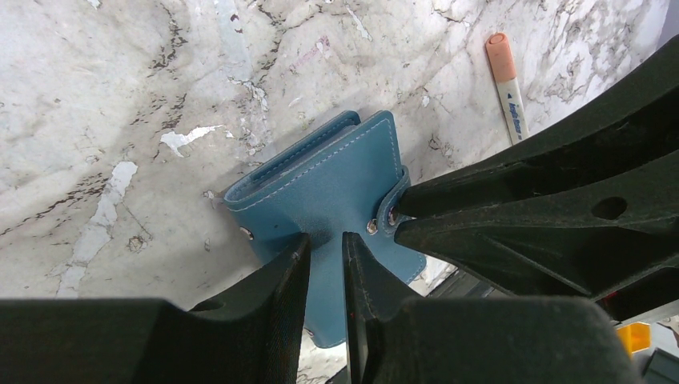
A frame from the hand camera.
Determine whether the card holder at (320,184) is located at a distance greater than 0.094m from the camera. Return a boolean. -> True
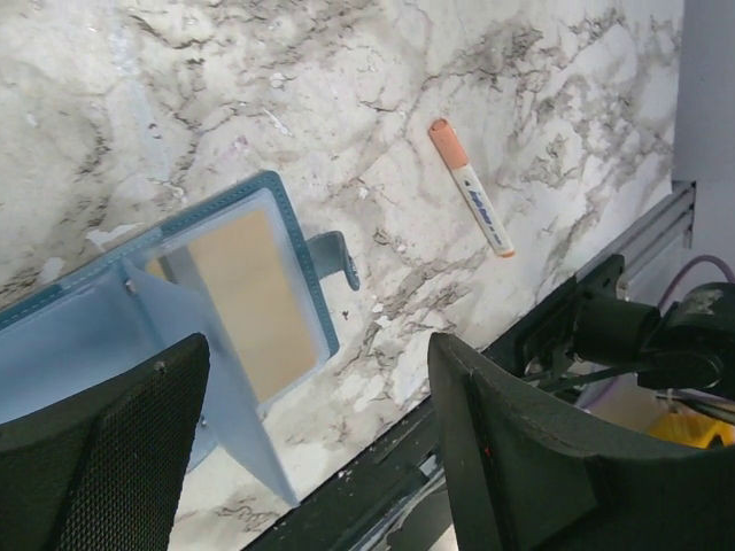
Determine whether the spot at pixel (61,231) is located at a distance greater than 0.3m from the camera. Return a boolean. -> False
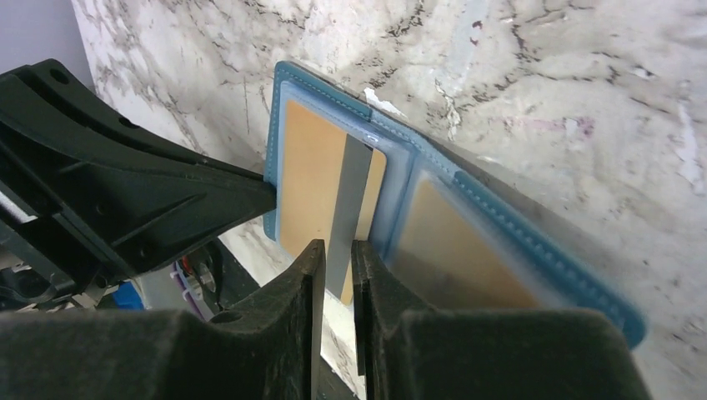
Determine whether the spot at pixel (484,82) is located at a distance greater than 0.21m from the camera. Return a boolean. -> False
